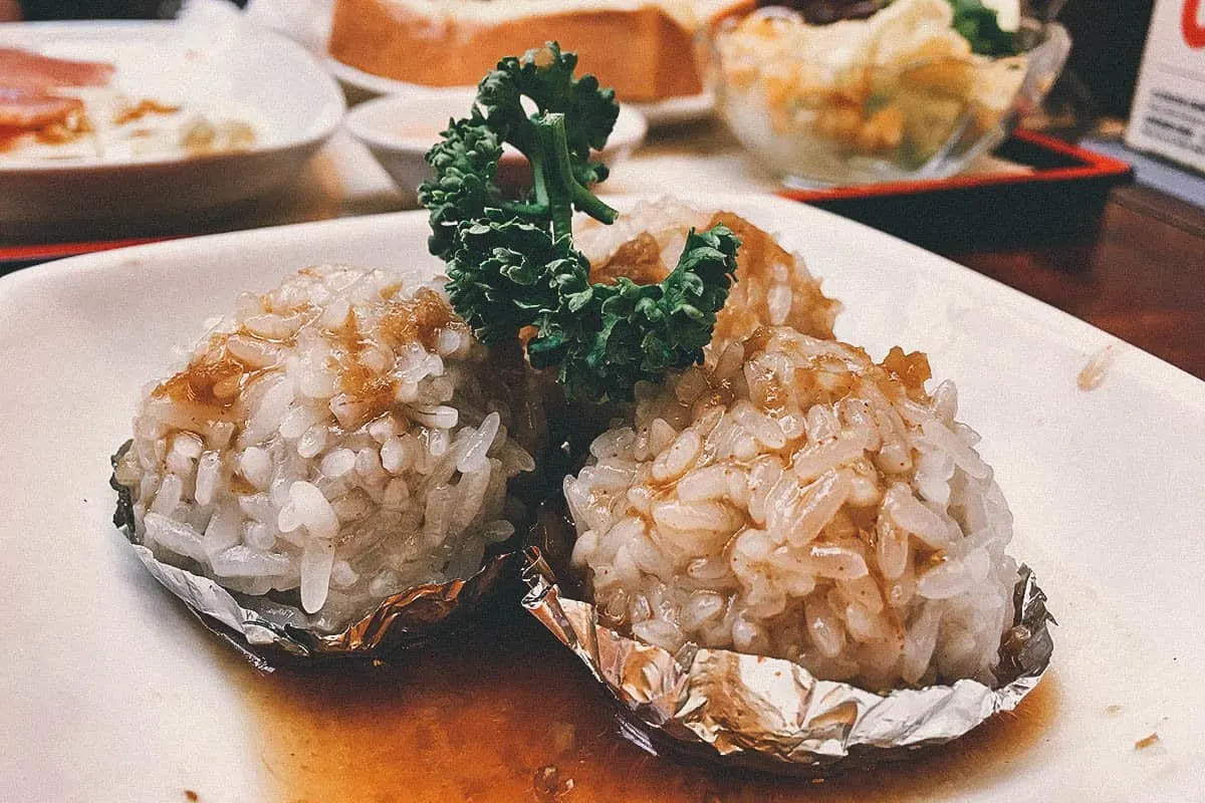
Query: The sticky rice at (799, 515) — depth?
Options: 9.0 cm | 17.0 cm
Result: 17.0 cm
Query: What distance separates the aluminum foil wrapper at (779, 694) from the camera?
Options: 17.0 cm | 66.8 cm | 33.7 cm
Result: 17.0 cm
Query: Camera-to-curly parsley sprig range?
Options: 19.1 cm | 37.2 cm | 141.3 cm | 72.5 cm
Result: 19.1 cm
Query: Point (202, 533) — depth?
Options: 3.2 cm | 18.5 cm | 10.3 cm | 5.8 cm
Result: 18.5 cm
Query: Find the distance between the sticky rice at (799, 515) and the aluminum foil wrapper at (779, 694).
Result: 2.0 cm.
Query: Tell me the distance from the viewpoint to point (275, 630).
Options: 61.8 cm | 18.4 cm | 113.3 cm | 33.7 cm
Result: 18.4 cm
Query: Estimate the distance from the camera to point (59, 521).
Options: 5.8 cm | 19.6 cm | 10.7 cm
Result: 19.6 cm
